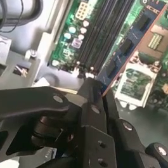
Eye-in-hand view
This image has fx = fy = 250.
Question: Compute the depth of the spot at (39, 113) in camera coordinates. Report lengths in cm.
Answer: 9.7cm, roughly.

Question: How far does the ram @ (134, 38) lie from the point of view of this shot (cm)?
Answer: Somewhere near 13.8cm.

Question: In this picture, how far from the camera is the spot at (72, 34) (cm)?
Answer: Estimated at 33.0cm.

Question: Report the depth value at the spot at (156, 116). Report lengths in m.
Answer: 0.375m, roughly.

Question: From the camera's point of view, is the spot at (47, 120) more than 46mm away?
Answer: yep

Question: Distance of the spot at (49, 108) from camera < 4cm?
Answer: nope

